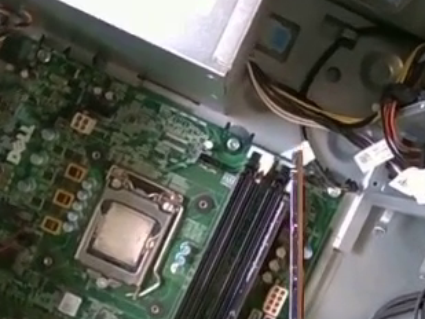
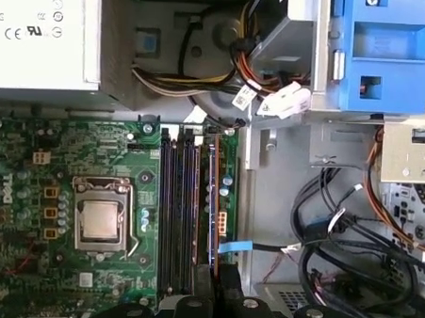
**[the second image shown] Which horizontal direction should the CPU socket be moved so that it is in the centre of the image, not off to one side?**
Right

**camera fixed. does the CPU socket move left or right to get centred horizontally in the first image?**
Right

